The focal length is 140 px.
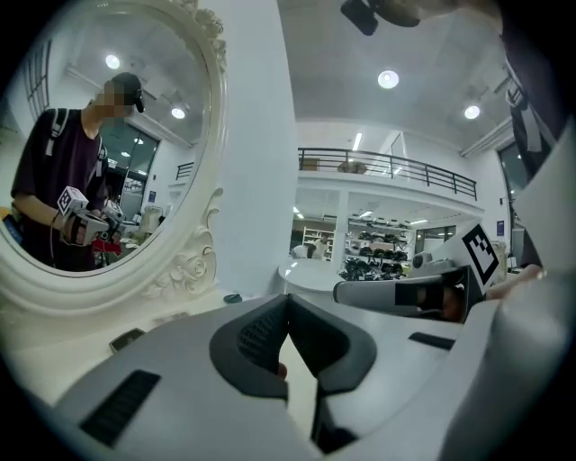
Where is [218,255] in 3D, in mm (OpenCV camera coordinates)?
(-246, 94, 455)

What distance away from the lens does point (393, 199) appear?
336.1 centimetres

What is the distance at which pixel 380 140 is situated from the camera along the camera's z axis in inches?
150.93

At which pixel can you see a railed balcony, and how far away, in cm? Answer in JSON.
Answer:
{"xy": [386, 166], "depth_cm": 349.4}

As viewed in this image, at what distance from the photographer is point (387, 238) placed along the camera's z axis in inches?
138.26

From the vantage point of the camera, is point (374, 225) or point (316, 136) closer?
point (374, 225)

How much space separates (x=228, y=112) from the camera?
12.91 inches

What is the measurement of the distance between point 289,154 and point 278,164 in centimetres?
40.8

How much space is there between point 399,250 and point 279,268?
4184mm

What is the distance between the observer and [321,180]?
3647 millimetres

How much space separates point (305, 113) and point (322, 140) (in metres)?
1.090

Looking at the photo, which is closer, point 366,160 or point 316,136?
point 366,160

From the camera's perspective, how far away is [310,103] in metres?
3.384

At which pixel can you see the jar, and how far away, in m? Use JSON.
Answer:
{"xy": [233, 298], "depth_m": 0.365}

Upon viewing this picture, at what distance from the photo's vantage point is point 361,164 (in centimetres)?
369.4

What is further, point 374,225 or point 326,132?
point 326,132

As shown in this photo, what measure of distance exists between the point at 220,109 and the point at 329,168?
4.114 metres

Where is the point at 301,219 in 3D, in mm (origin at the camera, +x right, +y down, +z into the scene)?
(507, -334, 4642)

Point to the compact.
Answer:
(125, 338)

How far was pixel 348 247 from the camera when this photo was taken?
368.3 cm
